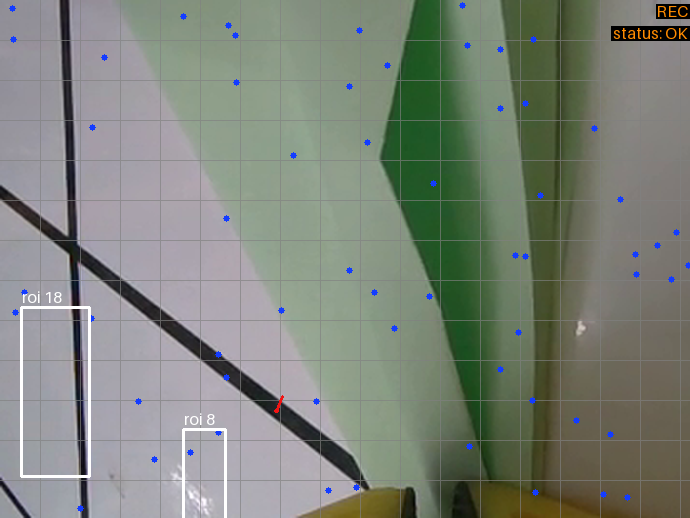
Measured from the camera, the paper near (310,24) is nine centimetres away.
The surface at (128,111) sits fourteen centimetres from the camera.
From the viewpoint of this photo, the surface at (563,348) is eight centimetres away.
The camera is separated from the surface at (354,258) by ten centimetres.
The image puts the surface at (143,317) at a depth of fifteen centimetres.
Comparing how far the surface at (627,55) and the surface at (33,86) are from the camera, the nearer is the surface at (627,55).
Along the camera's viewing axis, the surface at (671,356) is seven centimetres out.
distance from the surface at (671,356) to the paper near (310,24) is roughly six centimetres
